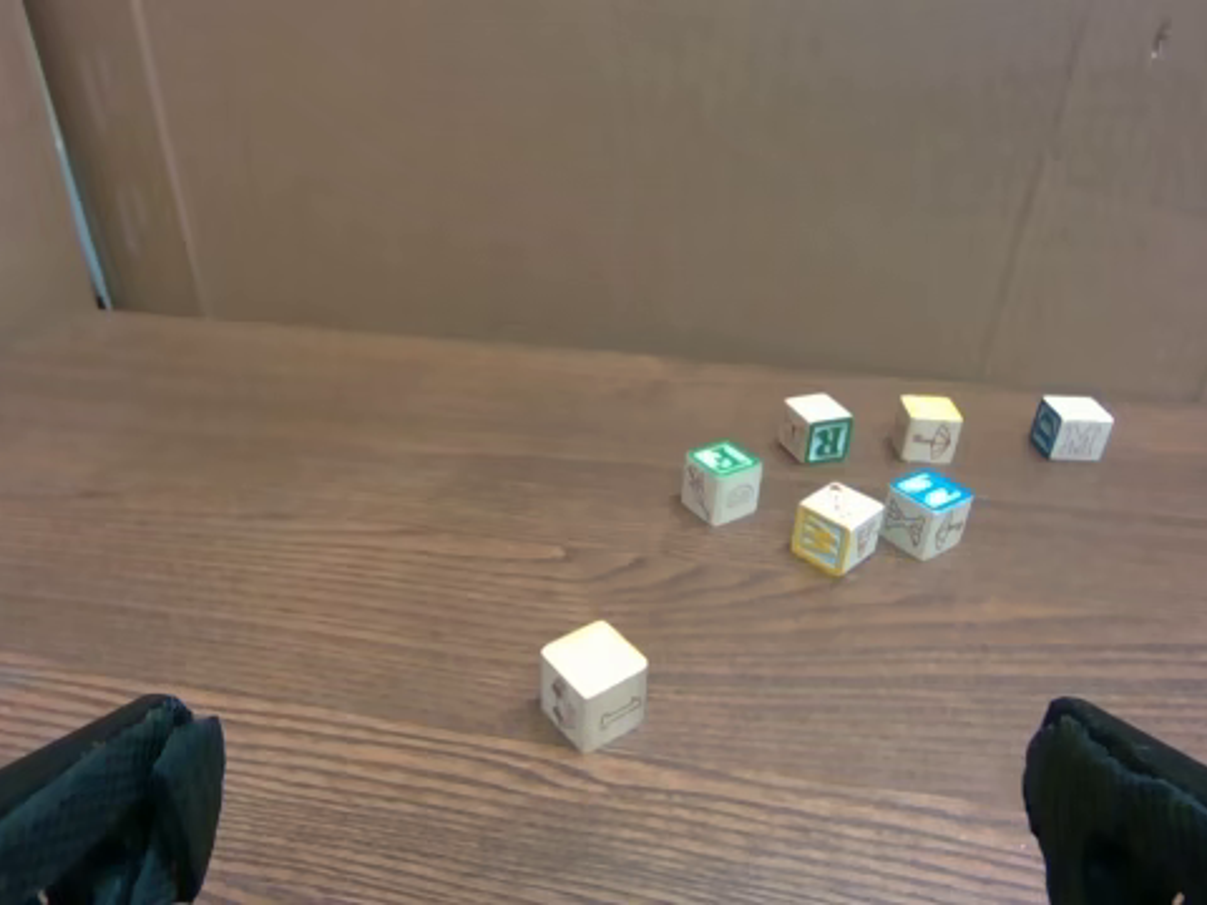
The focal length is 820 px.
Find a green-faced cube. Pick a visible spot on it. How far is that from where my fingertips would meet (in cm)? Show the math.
Where the fingertips would meet: pixel (584, 745), depth ≈ 9.5 cm
Green-faced cube: pixel (720, 491), depth ≈ 41.6 cm
Forward = object depth − fingertip depth = 41.6 − 9.5 = 32.1 cm
Right of the fingertips ≈ 6.6 cm
Down from the fingertips ≈ -1.6 cm
Distance = √(forward² + right² + down²) = √(32.1² + 6.6² + (-1.6)²) = 32.8 cm
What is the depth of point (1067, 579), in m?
0.396
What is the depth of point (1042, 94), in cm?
50.3
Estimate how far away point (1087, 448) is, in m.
0.487
